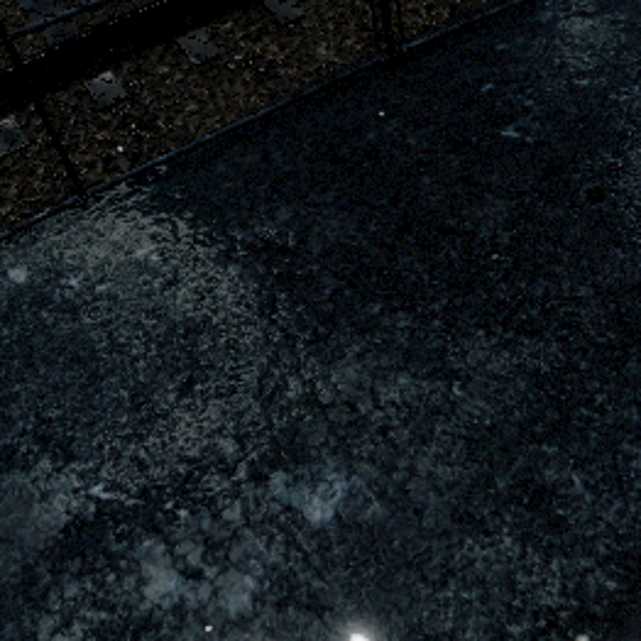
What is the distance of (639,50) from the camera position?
427cm

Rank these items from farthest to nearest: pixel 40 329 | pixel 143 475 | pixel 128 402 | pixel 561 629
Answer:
pixel 40 329 > pixel 128 402 > pixel 143 475 > pixel 561 629

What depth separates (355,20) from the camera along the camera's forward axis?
4.87 m

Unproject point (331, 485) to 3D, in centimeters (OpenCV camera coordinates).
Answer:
(4, 56, 304)

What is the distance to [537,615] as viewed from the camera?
281cm

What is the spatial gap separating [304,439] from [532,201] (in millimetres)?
1561

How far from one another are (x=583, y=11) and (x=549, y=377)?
2671 mm

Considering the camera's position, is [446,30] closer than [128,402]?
No

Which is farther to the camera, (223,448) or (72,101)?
(72,101)

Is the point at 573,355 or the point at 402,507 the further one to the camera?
the point at 573,355

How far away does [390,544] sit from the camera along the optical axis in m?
2.93

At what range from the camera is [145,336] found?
3617 mm

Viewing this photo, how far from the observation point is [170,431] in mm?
3296

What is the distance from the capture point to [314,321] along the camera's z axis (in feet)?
11.5

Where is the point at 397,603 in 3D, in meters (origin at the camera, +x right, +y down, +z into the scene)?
(0.25, 0.89, 2.84)

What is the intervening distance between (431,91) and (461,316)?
5.31 ft

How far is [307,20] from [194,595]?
3.52m

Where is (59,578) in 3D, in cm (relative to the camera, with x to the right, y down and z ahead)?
(-91, 86, 302)

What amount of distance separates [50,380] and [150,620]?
3.83 feet

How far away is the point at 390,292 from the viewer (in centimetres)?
353

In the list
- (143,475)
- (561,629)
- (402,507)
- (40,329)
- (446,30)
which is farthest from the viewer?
(446,30)

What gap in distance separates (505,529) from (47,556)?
1629 mm

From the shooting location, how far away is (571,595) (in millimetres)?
2826
